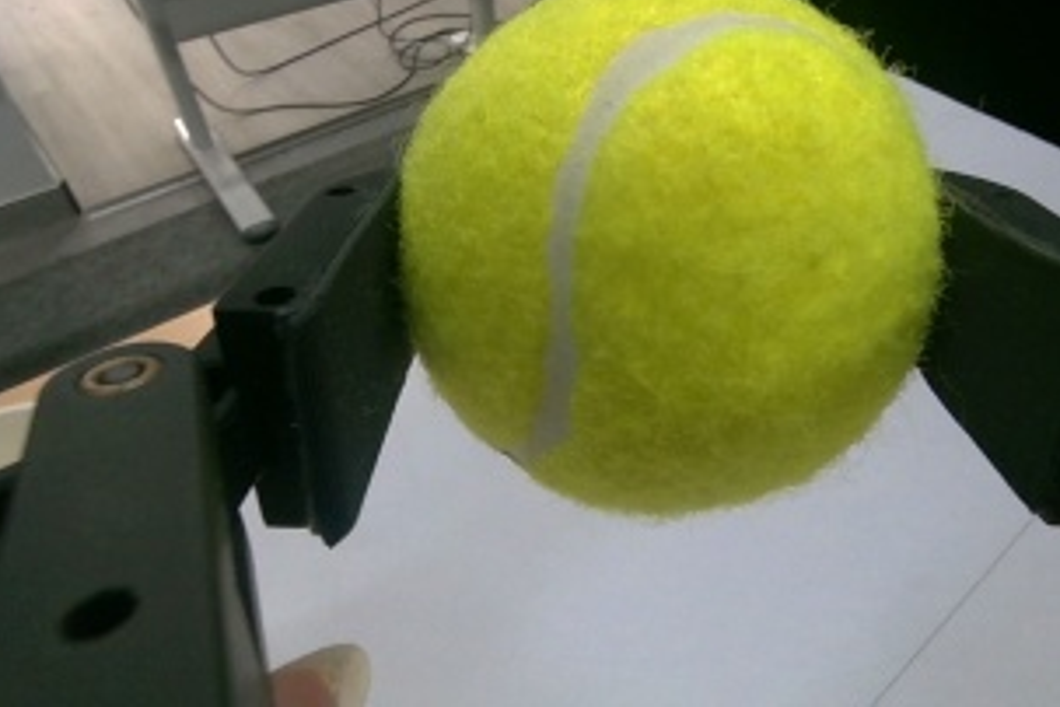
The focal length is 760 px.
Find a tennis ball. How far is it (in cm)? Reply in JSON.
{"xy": [669, 243], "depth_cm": 7.7}
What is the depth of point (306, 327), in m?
0.074
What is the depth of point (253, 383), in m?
0.076
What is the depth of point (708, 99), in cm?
7.7
